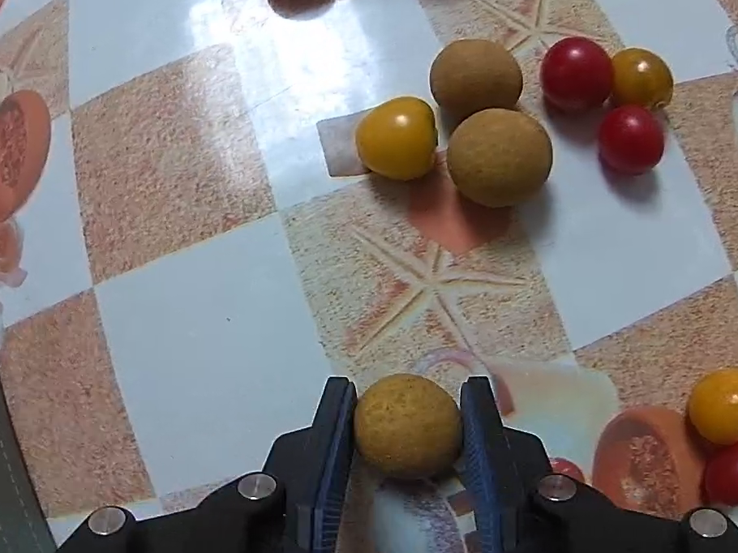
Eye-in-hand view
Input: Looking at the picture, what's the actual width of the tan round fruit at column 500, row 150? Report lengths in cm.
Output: 2.6 cm
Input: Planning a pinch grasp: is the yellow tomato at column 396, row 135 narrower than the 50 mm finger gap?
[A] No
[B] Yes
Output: [B] Yes
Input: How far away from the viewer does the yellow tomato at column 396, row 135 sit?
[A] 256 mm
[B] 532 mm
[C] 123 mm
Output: [C] 123 mm
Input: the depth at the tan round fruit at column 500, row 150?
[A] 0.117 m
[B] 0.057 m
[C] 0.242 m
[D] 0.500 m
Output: [A] 0.117 m
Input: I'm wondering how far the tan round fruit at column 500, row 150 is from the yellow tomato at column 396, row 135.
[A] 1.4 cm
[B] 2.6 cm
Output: [B] 2.6 cm
